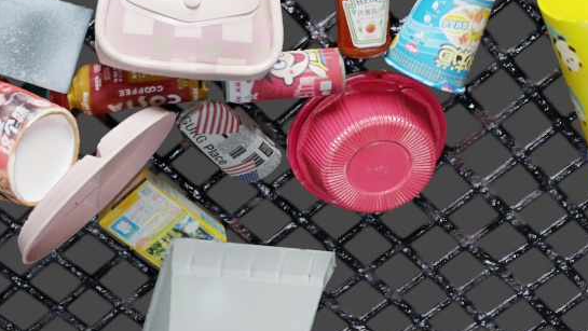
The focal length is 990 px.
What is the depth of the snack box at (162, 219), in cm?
121.1
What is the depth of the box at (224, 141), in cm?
114.2
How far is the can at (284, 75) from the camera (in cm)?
111.4
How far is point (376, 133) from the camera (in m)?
1.131
